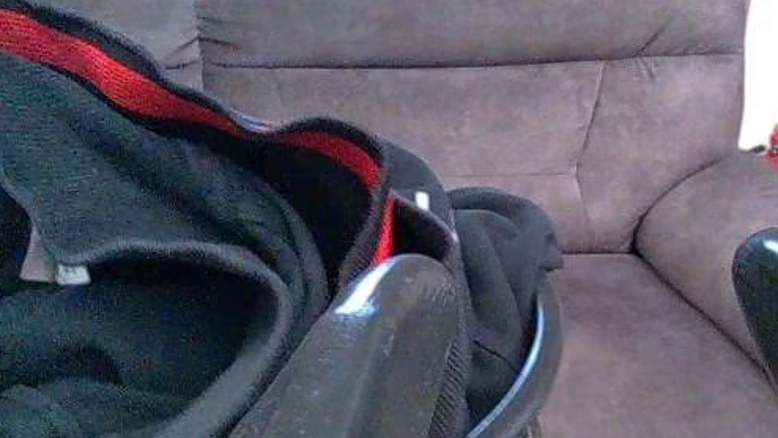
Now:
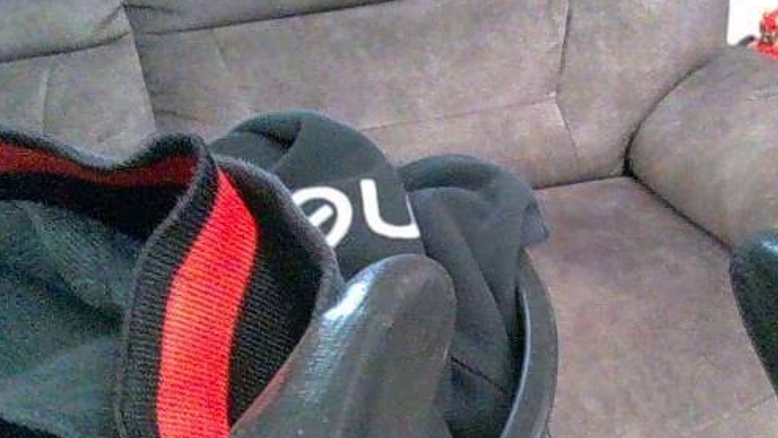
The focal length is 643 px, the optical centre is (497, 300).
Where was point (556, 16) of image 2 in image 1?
[585, 101]
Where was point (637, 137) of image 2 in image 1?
[646, 219]
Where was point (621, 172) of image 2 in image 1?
[628, 249]
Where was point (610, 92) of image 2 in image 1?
[626, 174]
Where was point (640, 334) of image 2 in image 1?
[628, 393]
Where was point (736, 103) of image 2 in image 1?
[740, 199]
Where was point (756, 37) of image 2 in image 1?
[766, 147]
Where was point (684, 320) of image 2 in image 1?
[671, 386]
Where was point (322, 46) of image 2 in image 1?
[370, 97]
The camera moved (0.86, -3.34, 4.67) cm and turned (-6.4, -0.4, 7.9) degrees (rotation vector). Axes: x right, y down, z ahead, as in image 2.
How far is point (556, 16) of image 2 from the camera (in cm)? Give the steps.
In image 1: (585, 101)
Lens distortion: small
With the camera's turn undone = (585, 101) rotated by (6.4, 0.4, -7.9) degrees = (559, 8)
Disparity in y = 8 - 16 = -8 px, too small to triangulate
Depth by eye ≈ 92.4 cm
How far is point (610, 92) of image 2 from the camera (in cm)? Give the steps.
In image 1: (626, 174)
Lens distortion: small
With the camera's turn undone = (626, 174) rotated by (6.4, 0.4, -7.9) degrees = (610, 80)
Disparity in y = 80 - 92 = -12 px
Pixels from centre = 80 - 300 = -220 px
Depth = (focal length * move down - pixels from centre * move ahead) / disparity = (643 * (-3.34) - (-220) * 4.67) / (-12) = (-2147.62 - (-1027.4)) / (-12) = -1120.22 / (-12) = 93.4 cm
